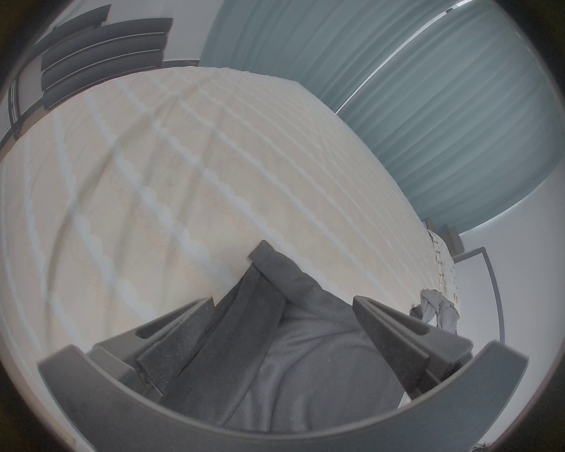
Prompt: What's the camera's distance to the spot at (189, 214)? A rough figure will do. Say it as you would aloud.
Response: fourteen centimetres

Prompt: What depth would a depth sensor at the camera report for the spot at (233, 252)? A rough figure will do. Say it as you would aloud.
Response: fifteen centimetres

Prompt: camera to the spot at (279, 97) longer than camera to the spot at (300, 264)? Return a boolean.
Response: true

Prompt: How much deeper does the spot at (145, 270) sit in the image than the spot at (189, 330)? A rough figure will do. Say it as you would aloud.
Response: four centimetres

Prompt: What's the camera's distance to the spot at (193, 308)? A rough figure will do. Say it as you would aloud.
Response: seven centimetres

